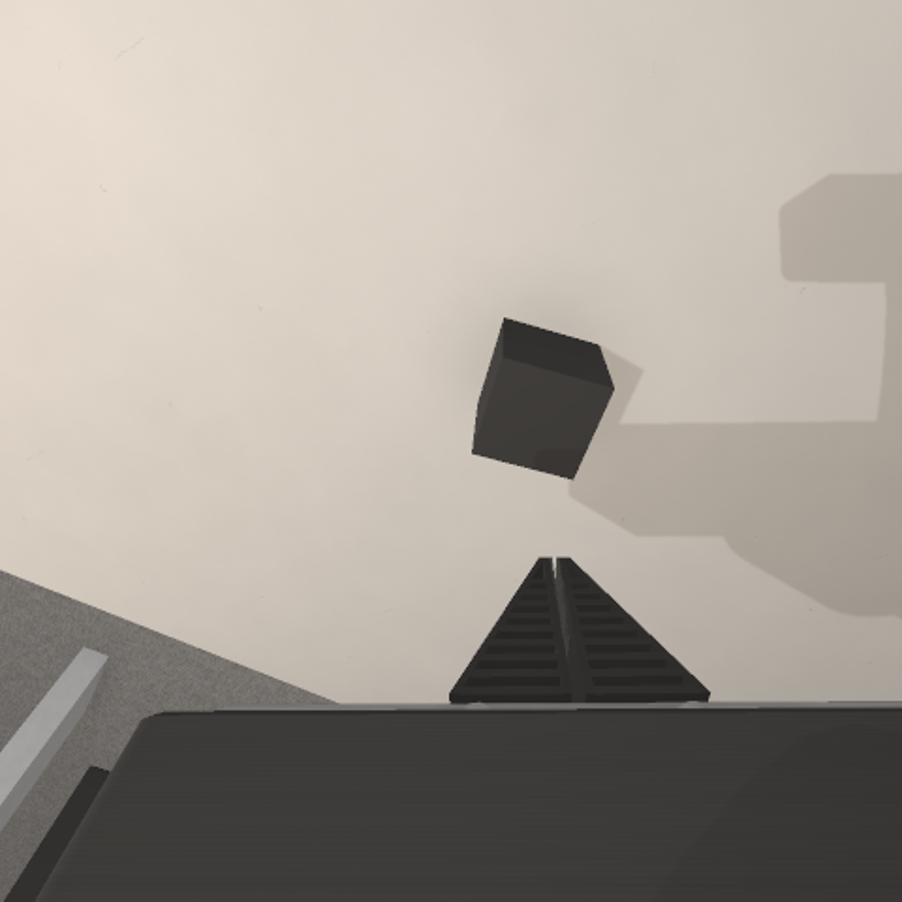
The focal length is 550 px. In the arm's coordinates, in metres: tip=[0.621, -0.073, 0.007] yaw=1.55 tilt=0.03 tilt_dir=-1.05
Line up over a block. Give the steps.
Block: at (542, 399)
Spot straight below the gripper: (538, 391)
Offset right in the picture ≈ 0.002 m
Offset up in the picture ≈ -0.004 m
Picture right, in the arm's axes = (cos(yaw), sin(yaw)) = (cos(1.55), sin(1.55)) = (0.021, 1.000)
Picture up, in the arm's axes = (-sin(yaw), cos(yaw)) = (-1.000, 0.021)
Move = offset right × picture right + offset up × picture up = 0.002 × (0.021, 1.000) + (-0.004) × (-1.000, 0.021) = (0.004, 0.002) m
New position = tip + move = (0.621, -0.073) + (0.004, 0.002) = (0.625, -0.071) m
Distance to move = √(0.004² + 0.002²) = 0.004 m
Lined up before the move (within 0.02 m)? 0.004 < 0.02, so yes
